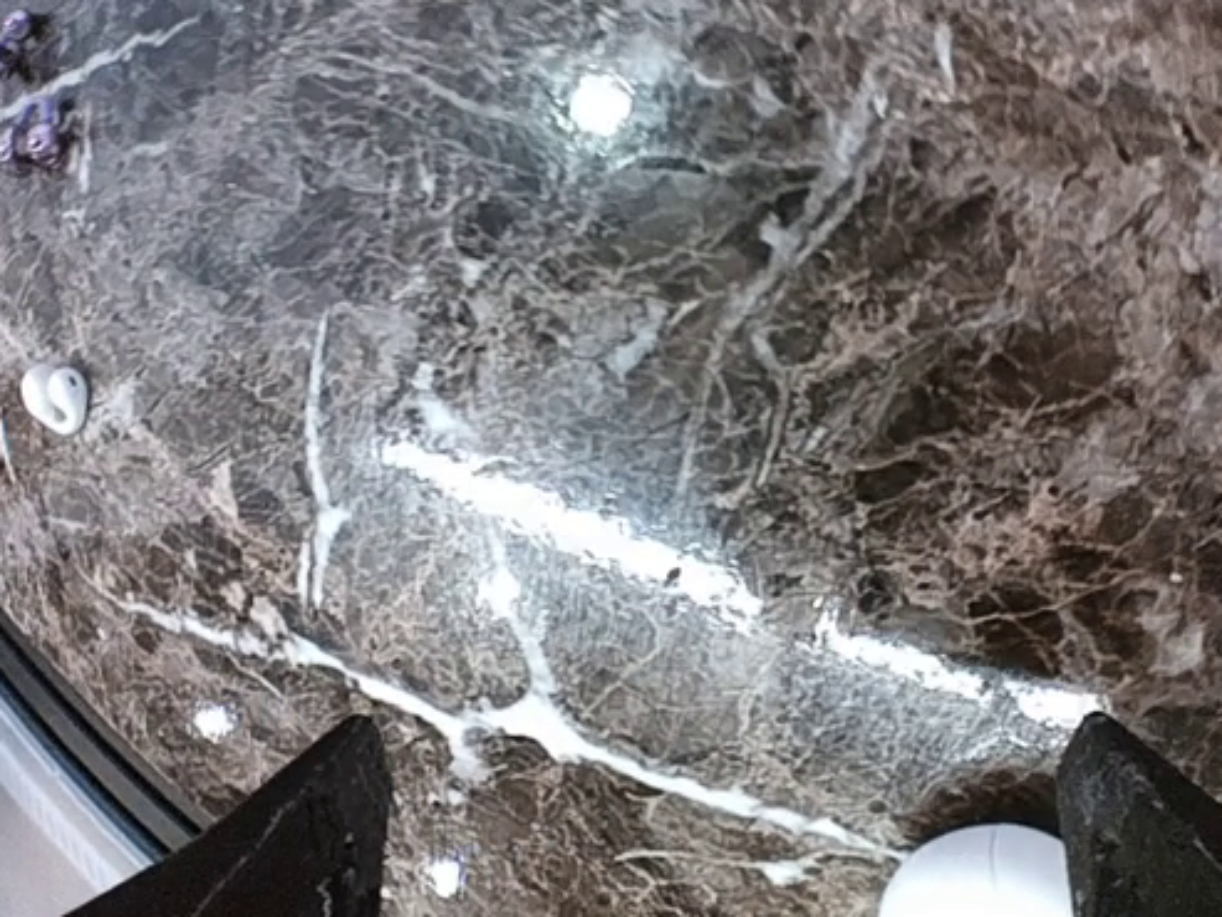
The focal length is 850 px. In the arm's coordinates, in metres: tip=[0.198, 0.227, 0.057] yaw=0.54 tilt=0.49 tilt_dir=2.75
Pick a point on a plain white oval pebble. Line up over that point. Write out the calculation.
Plain white oval pebble: at (55, 395)
Where the gripper would land: (814, 626)
Gap right in the picture ~ -0.230 m
Gap up in the picture ~ 0.031 m
Picture right, in the arm's axes = (cos(yaw), sin(yaw)) = (cos(0.54), sin(0.54)) = (0.858, 0.514)
Picture up, in the arm's axes = (-sin(yaw), cos(yaw)) = (-0.514, 0.858)
Move = gap right * picture right + gap up * picture up = -0.230 * (0.858, 0.514) + 0.031 * (-0.514, 0.858) = (-0.213, -0.092) m
Target = tip + move = (0.198, 0.227) + (-0.213, -0.092) = (-0.015, 0.135) m
Distance to move = sqrt((-0.213)**2 + (-0.092)**2) = 0.232 m
Lined up before the move (within 0.02 m)? 0.232 >= 0.02, so no
